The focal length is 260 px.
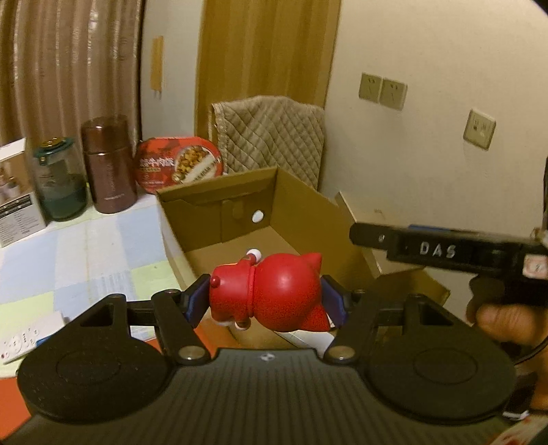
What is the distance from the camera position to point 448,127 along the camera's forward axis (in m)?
0.555

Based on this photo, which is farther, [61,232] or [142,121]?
[142,121]

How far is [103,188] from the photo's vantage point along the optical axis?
0.446 meters

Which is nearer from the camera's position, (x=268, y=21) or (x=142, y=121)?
(x=268, y=21)

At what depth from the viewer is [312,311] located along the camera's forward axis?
0.126 meters

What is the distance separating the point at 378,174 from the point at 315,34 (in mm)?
523

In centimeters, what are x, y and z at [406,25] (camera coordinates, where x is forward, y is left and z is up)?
(52.4, -42.2, 58.2)

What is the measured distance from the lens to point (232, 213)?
42.5 cm

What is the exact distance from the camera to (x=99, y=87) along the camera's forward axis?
3.184ft

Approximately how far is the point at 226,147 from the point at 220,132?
49 millimetres

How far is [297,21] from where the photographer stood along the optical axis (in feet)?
2.026

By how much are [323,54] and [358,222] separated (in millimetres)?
806

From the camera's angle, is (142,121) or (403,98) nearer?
(403,98)

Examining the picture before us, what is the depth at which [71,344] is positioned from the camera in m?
0.051

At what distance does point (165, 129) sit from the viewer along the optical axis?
870mm

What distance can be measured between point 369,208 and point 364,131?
0.680m

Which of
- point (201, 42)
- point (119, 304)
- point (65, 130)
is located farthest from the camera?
point (65, 130)

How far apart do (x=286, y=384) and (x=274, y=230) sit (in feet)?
1.455

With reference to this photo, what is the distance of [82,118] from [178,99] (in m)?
0.760

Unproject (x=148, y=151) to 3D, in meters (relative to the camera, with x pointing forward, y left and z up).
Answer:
(0.516, 0.265, 0.147)

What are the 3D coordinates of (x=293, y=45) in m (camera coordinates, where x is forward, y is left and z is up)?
(0.664, -0.080, 0.534)

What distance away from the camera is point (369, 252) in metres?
0.190

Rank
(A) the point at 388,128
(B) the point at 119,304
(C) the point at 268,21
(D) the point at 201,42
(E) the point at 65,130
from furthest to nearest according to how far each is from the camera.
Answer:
(E) the point at 65,130 → (A) the point at 388,128 → (C) the point at 268,21 → (D) the point at 201,42 → (B) the point at 119,304
